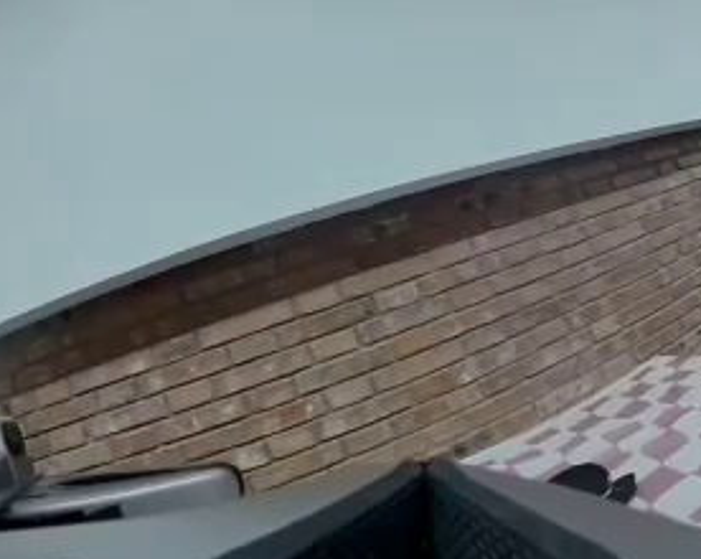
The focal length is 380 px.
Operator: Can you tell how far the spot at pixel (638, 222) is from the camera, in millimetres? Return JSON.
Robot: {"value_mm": 990}
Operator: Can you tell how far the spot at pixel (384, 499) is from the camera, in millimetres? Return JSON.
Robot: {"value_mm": 87}
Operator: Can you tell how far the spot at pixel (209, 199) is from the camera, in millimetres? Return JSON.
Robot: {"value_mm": 832}
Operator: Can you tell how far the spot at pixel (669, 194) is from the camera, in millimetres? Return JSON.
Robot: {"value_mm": 1014}
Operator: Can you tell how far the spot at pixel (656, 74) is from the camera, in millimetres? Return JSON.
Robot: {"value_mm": 942}
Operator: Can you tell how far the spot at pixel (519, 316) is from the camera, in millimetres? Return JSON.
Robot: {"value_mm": 931}
